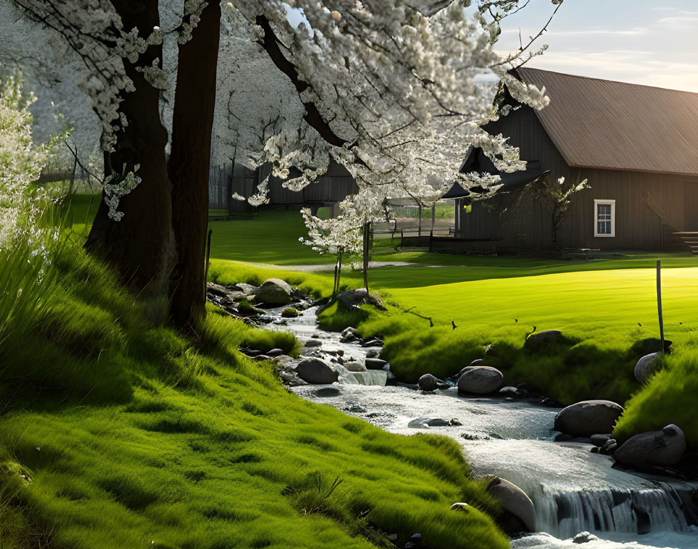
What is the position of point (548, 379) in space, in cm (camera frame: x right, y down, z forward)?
(346, 182, 1291)

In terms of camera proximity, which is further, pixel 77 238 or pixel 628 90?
pixel 628 90

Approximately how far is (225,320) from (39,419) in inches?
183

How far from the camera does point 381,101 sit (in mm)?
6411

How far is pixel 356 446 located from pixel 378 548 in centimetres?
237

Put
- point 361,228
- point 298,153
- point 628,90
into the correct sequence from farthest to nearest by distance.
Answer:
point 628,90 > point 361,228 > point 298,153

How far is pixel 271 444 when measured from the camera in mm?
7257

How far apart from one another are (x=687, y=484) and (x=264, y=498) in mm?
5509

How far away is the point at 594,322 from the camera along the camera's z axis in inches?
566

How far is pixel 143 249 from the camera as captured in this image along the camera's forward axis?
9548 millimetres

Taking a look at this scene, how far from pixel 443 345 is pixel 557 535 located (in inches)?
293

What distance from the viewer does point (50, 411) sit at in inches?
258

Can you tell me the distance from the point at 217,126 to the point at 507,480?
4320 centimetres

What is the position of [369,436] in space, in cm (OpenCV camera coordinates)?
(24, 190, 876)

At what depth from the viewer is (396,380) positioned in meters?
14.4

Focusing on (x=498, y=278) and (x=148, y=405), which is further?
(x=498, y=278)

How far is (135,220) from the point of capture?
947cm

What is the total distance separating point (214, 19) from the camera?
10141 mm

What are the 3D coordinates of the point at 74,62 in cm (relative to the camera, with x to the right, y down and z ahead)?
(-276, -213, 763)

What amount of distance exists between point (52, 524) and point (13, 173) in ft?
15.2

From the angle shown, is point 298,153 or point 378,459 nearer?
point 378,459

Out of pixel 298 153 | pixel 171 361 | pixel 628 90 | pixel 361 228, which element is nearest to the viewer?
pixel 171 361

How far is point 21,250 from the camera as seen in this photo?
22.8 feet
